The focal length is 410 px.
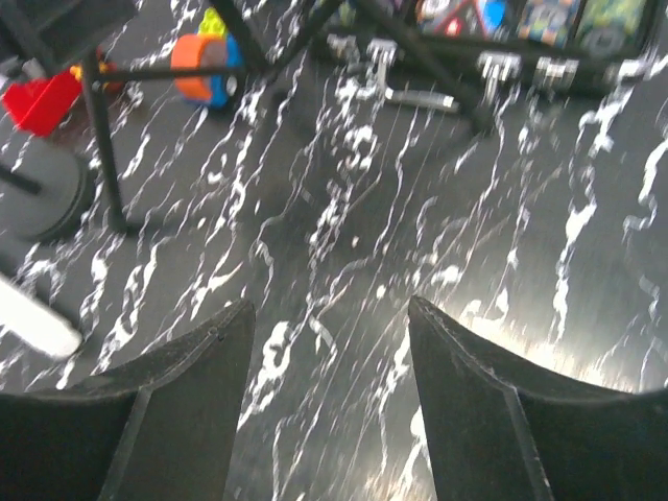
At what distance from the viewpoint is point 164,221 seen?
0.409 meters

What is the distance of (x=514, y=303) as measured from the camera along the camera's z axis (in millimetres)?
297

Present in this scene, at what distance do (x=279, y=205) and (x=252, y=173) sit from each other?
48 mm

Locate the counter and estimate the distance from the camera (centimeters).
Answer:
[344, 240], 34.9 centimeters

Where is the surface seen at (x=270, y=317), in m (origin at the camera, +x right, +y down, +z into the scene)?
(-0.054, 0.053, 0.347)

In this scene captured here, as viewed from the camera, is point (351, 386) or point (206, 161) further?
point (206, 161)

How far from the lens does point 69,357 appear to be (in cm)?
39.3

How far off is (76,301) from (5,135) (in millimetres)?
283

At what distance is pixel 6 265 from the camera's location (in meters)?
0.453

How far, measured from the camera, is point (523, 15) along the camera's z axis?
330 millimetres

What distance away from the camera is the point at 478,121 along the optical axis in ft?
1.135

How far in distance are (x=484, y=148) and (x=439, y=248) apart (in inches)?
3.71

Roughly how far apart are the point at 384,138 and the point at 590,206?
0.174 m

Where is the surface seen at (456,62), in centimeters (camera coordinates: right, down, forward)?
(10.3, -16.2, 34.1)

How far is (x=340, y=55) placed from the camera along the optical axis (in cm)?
38.1

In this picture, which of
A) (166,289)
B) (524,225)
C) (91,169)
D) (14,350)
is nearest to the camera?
(524,225)

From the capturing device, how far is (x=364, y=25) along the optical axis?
1.222 feet

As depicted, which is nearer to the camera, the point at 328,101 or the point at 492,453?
the point at 492,453
